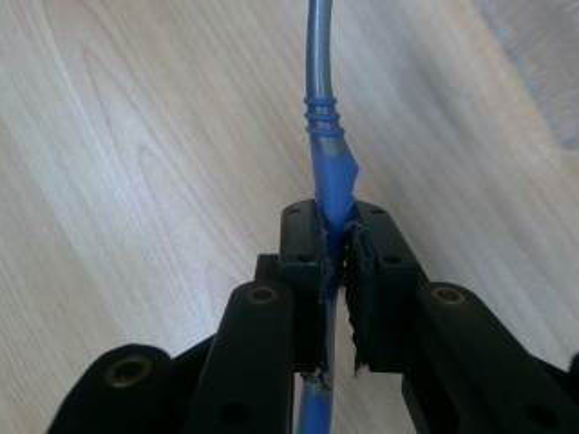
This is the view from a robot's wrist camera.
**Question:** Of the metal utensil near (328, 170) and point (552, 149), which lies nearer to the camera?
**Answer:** The metal utensil near (328, 170).

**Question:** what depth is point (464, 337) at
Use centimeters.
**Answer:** 6.1 centimeters.

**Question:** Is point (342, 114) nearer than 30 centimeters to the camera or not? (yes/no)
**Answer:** Yes.

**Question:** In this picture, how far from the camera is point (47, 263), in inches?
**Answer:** 6.7 inches.

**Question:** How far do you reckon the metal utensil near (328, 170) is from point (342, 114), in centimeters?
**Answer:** 8.2 centimeters.

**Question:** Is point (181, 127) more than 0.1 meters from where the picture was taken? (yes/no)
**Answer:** Yes.

